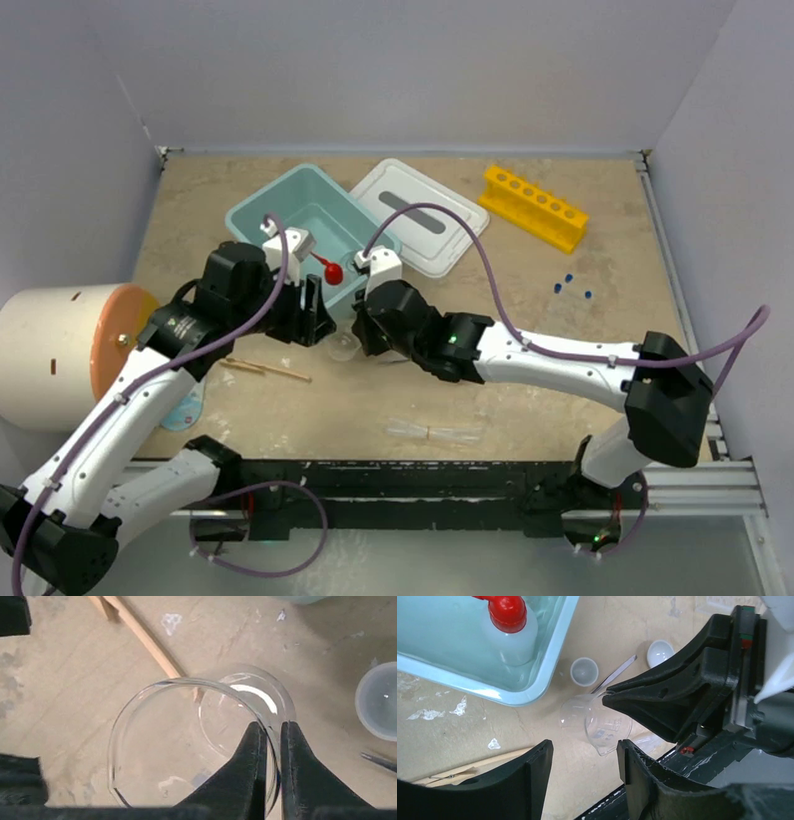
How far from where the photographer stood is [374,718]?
0.240 m

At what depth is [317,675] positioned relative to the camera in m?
0.282

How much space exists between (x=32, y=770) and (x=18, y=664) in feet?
1.028

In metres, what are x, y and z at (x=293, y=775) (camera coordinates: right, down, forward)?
(0.021, 0.015, 0.094)

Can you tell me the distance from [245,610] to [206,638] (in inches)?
1.41

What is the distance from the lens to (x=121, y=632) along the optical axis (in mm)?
350

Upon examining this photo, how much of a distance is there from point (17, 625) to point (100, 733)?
22.4cm

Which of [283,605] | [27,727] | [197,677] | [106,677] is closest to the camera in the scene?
[283,605]

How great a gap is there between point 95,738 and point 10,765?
0.260 meters

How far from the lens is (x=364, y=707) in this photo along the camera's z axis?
0.238 meters

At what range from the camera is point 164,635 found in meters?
0.333

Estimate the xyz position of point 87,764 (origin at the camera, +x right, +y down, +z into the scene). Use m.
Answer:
(-0.084, 0.043, 0.360)

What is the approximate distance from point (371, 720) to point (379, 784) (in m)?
0.051

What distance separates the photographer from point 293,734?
126 mm

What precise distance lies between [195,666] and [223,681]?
2.5 centimetres

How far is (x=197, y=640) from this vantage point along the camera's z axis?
321mm

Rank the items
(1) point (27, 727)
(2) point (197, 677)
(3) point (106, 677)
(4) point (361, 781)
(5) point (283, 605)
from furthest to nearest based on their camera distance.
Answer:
(1) point (27, 727), (3) point (106, 677), (2) point (197, 677), (5) point (283, 605), (4) point (361, 781)

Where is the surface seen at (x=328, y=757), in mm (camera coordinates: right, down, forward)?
(86, 33, 278)

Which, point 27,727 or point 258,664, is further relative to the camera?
point 27,727

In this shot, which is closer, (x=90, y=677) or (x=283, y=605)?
(x=283, y=605)

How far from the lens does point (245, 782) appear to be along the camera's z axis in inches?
3.62

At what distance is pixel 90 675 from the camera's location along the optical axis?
1.184ft
